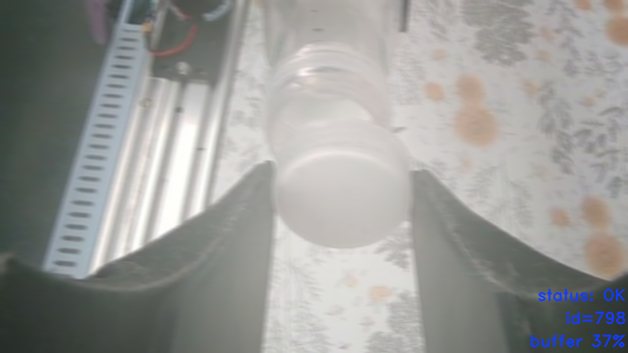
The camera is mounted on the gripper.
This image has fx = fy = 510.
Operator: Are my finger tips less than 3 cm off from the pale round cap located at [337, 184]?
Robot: yes
